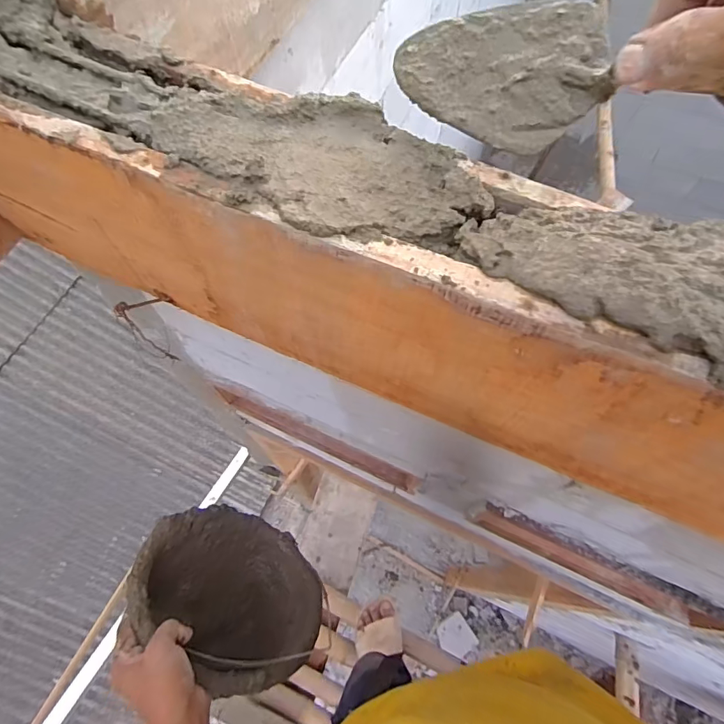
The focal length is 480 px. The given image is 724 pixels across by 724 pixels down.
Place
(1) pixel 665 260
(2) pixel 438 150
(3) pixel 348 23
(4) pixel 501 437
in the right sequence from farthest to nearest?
(3) pixel 348 23, (4) pixel 501 437, (2) pixel 438 150, (1) pixel 665 260

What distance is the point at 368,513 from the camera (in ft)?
4.917

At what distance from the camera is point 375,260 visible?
26.9 cm

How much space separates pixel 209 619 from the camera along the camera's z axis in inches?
27.64

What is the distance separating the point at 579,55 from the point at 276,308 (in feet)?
0.832

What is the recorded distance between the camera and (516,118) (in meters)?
0.292

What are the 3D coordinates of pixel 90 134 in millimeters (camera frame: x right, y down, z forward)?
(-174, -146, 307)

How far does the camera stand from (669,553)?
1.795ft

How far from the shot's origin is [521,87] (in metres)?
0.290

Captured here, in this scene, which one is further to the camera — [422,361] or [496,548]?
[496,548]

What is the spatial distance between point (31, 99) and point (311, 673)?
1486 mm

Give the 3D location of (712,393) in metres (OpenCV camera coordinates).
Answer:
(0.178, 0.016, 0.243)

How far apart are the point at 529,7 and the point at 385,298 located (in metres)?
0.195

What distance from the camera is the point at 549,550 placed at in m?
0.819

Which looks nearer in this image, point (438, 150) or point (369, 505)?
point (438, 150)

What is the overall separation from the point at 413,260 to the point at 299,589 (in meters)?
0.587

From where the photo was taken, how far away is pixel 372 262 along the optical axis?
27.1 cm

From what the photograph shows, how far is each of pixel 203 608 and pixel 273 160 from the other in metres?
0.648

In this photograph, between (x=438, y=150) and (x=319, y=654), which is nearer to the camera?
(x=438, y=150)

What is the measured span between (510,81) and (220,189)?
188mm

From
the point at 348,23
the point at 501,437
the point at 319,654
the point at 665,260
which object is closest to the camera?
the point at 665,260

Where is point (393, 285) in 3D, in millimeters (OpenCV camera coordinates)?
(18, -44, 279)

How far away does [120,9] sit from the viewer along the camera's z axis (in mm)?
416
